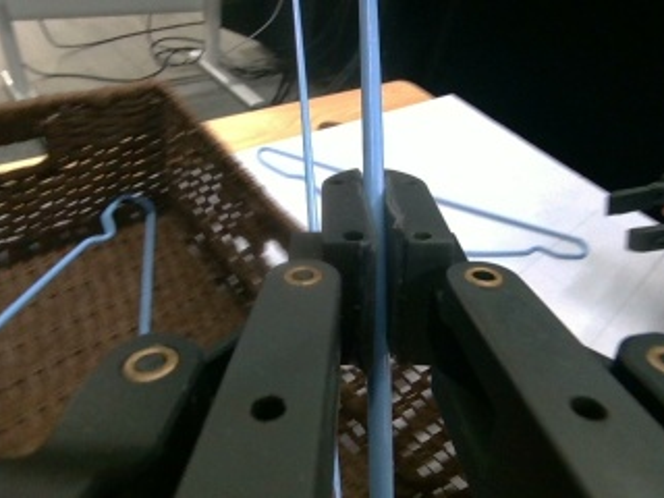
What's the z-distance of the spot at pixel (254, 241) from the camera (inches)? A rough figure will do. 12 in or so.
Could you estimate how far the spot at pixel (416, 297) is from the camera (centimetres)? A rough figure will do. 9 cm.
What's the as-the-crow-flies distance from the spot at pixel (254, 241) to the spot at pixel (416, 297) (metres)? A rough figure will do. Straight line: 0.23 m.
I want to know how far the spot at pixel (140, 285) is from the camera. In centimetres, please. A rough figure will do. I'd say 35 cm.
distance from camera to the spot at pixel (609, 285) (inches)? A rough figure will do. 19 in.
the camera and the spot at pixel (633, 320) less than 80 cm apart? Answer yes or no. Yes
